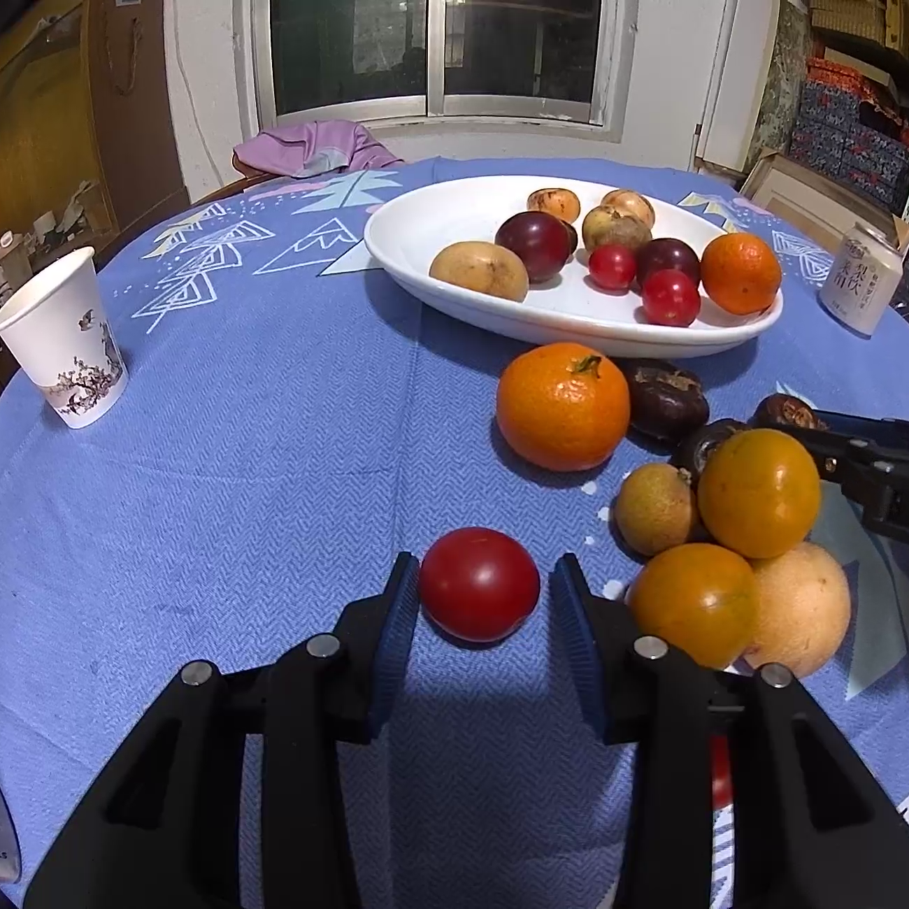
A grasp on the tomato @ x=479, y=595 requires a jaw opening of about 3cm.
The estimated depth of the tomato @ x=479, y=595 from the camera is 10cm.
